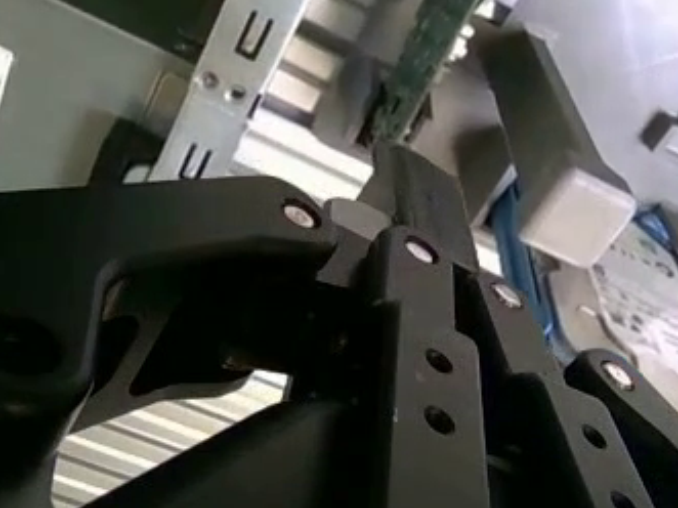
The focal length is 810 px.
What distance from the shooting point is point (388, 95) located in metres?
0.326

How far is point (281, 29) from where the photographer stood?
0.183 meters

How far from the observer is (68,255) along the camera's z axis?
0.282ft

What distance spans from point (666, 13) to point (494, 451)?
298 millimetres

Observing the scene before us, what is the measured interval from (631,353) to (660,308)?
1.86 inches

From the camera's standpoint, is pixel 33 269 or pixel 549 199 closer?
pixel 33 269

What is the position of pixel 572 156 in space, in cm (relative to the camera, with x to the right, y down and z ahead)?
(7.1, -2.9, 24.0)

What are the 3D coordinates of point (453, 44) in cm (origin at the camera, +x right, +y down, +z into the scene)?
(3.9, -7.2, 27.3)

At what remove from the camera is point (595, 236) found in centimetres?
24.3

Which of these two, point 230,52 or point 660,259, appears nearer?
point 230,52

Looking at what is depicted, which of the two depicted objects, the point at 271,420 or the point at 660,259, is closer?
the point at 271,420

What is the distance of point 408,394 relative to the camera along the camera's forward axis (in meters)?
0.083

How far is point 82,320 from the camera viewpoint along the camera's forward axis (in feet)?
0.256

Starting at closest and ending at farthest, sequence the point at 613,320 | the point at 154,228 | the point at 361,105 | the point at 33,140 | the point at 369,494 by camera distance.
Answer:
the point at 369,494
the point at 154,228
the point at 33,140
the point at 613,320
the point at 361,105

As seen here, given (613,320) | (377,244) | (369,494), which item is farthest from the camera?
(613,320)

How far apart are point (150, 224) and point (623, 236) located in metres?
0.311

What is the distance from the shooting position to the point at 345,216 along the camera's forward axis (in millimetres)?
133

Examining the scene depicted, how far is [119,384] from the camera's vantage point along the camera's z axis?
3.91 inches

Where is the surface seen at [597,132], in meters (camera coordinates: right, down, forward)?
(0.121, -0.057, 0.371)

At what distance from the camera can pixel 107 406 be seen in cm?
9.7

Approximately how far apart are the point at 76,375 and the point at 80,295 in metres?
0.011

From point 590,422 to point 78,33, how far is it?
0.161 m

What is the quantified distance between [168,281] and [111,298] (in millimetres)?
11
